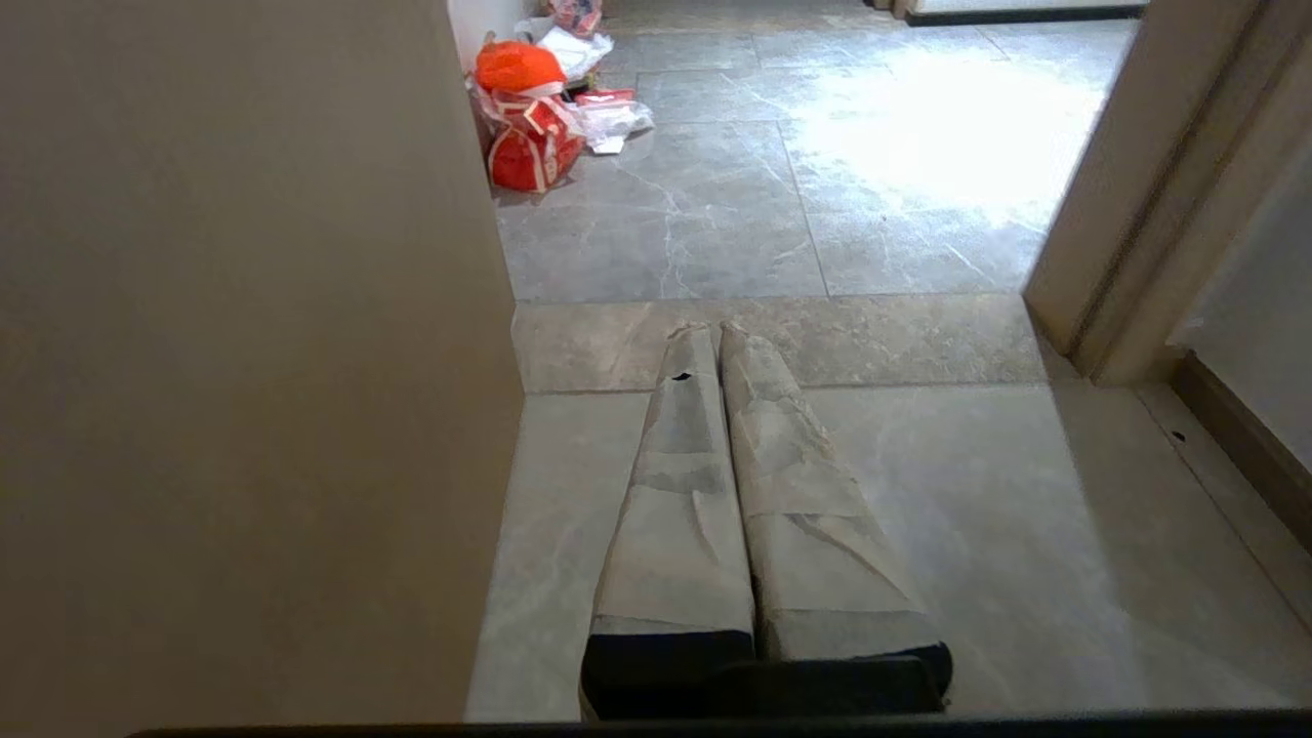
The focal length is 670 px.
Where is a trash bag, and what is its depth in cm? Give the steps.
Location: (517, 68)
Endpoints: (477, 62), (564, 75)
Apparent size = √((564 − 477)² + (75 − 62)²) = 88 px
Physical size ≈ 19.6 cm
Depth = focal length × physical size ÷ apparent size = 670 × 19.6 ÷ 88 = 149.2 cm
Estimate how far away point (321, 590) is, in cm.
48.5
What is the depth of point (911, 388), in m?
1.12
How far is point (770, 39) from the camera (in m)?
2.38
